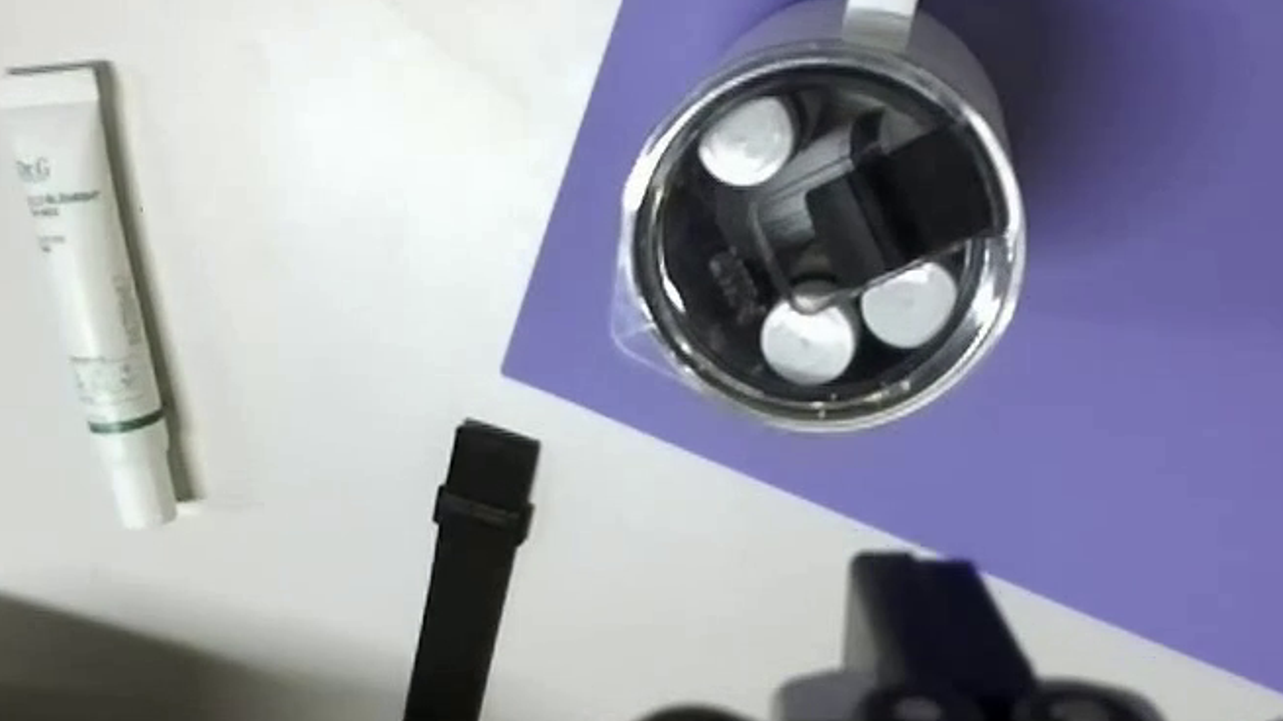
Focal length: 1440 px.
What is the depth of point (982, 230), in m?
0.300
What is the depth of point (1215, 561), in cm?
42.4
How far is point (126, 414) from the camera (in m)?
0.449
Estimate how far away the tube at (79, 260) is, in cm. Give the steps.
Real size ≈ 14.2 cm
Opposite edges: (43, 71), (132, 528)
Size in pixels = √((132 - 43)² + (528 - 71)²) = 466 px
Depth = focal length · real size / size in pixels = 1440 · 14.2 / 466 = 43.9 cm
